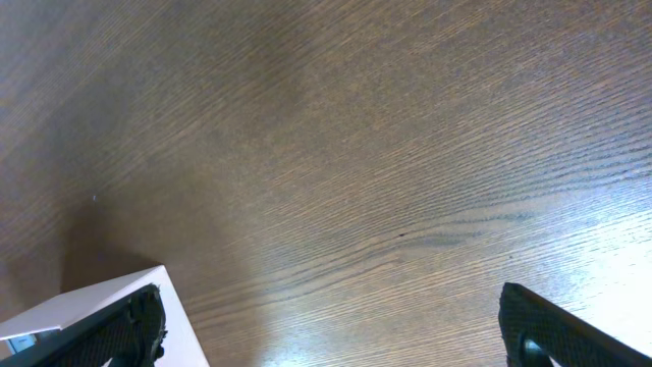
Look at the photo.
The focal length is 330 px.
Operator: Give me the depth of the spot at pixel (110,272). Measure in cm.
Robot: 37.1cm.
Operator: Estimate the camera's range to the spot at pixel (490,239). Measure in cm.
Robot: 23.7cm.
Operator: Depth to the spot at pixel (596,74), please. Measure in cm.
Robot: 19.8cm.
